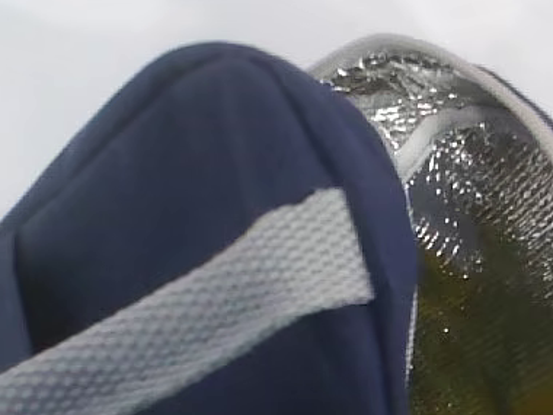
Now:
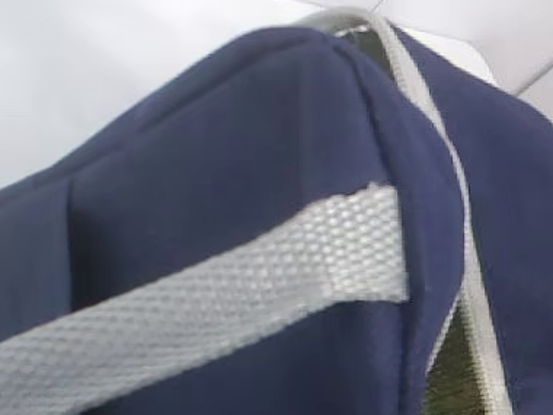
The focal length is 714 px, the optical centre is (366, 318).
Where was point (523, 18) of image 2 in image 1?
out of view
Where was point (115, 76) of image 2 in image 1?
[484, 63]
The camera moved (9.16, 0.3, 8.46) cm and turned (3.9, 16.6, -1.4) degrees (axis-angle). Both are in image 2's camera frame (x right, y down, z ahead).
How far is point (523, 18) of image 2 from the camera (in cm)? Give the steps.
In image 1: out of view, so can't triangulate
Depth by eye ~ 76.6 cm
